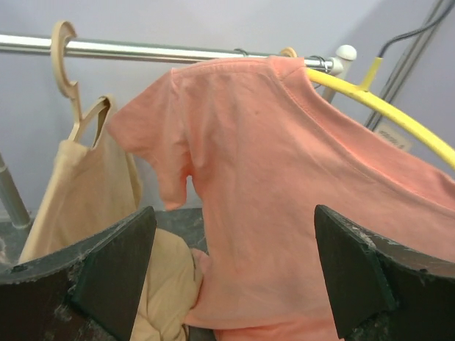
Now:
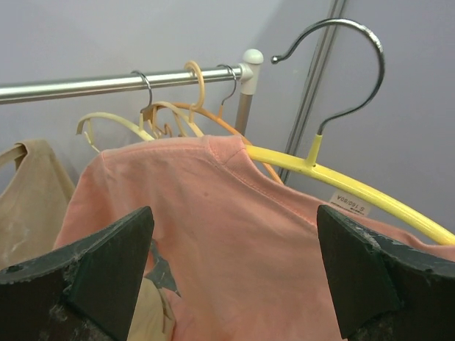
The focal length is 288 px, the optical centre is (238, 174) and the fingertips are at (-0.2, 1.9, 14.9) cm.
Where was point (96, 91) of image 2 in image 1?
[191, 60]
